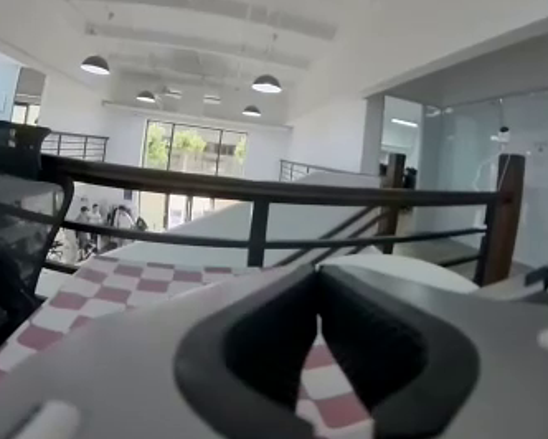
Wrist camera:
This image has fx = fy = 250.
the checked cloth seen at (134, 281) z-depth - 0.68 m
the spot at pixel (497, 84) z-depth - 2.25 m
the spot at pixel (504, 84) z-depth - 2.18 m
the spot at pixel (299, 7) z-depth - 2.97 m
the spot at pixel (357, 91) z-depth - 3.12 m
